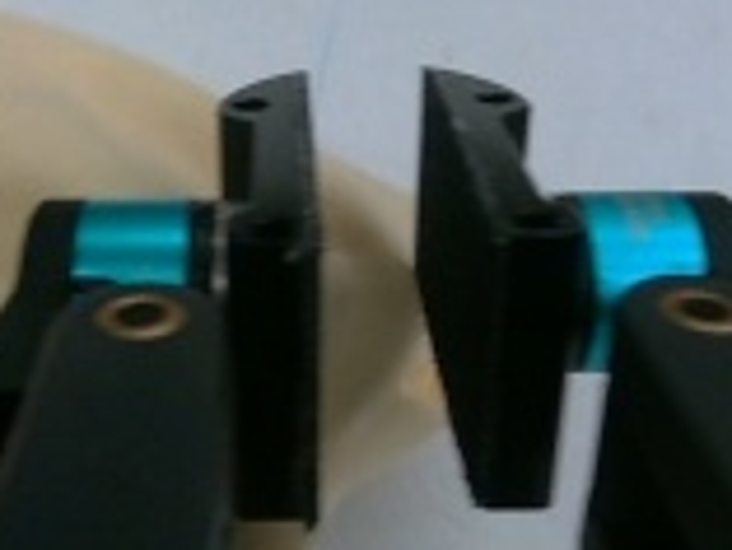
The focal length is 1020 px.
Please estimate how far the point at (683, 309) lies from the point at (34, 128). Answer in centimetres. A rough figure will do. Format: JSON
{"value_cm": 9}

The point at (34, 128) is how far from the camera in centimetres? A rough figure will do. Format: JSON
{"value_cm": 13}

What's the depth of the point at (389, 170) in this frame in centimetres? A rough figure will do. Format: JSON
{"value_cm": 15}

